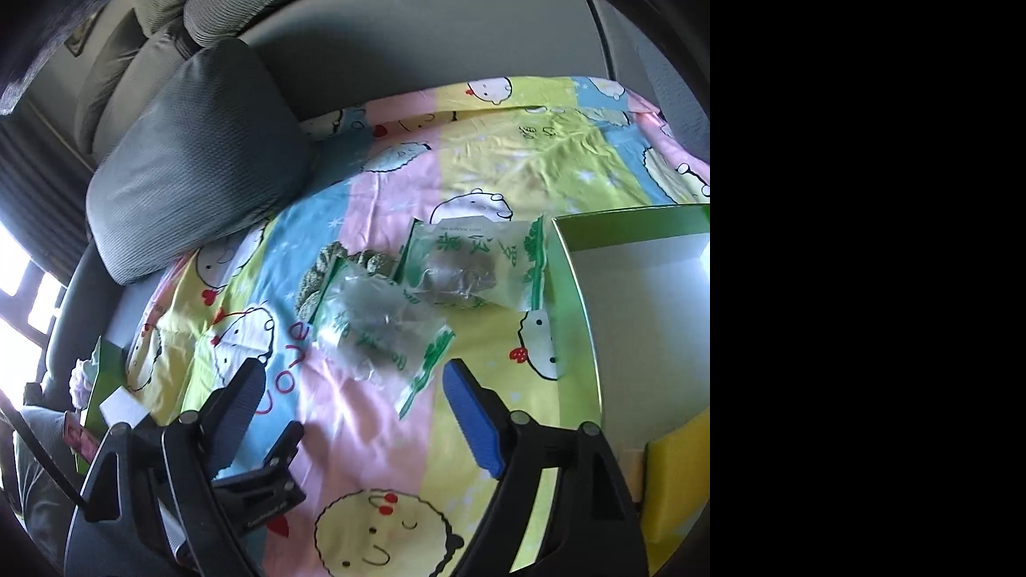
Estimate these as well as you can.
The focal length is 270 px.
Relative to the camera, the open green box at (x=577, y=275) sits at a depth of 0.09 m.
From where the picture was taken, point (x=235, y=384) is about 0.09 m away.
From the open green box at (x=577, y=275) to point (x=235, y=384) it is 0.15 m.
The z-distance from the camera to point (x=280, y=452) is 0.17 m.
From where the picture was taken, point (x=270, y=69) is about 0.37 m away.
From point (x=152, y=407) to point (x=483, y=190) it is 0.53 m.
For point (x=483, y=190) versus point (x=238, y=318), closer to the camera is point (x=483, y=190).
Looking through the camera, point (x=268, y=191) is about 0.37 m away.
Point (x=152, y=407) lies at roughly 0.30 m from the camera.
